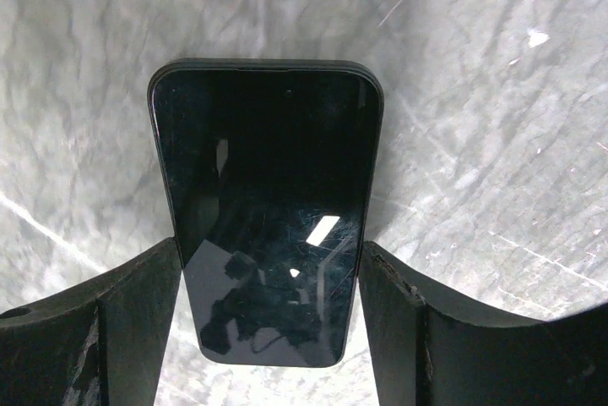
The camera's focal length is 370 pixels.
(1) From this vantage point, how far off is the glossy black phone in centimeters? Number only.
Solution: 11.8
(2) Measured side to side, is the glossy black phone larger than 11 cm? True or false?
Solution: false
